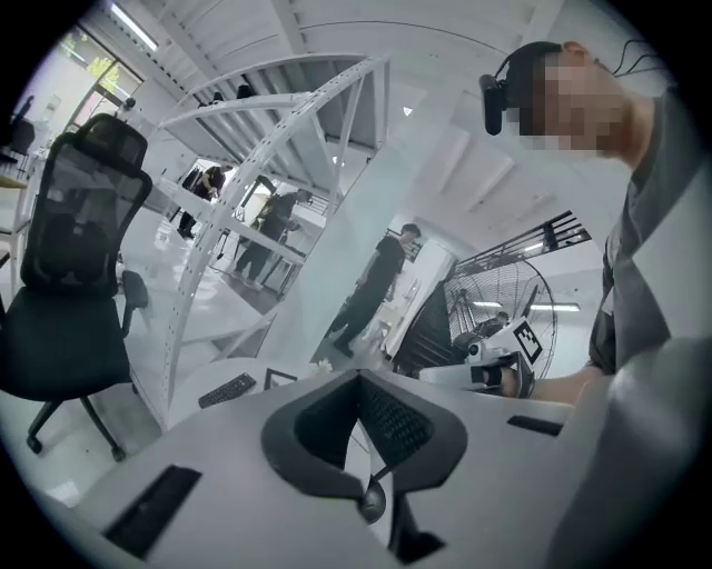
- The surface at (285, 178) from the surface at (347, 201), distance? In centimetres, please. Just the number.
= 55.3
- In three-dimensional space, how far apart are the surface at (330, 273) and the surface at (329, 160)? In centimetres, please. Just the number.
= 48.5
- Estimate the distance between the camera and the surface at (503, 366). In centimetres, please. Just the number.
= 15.9
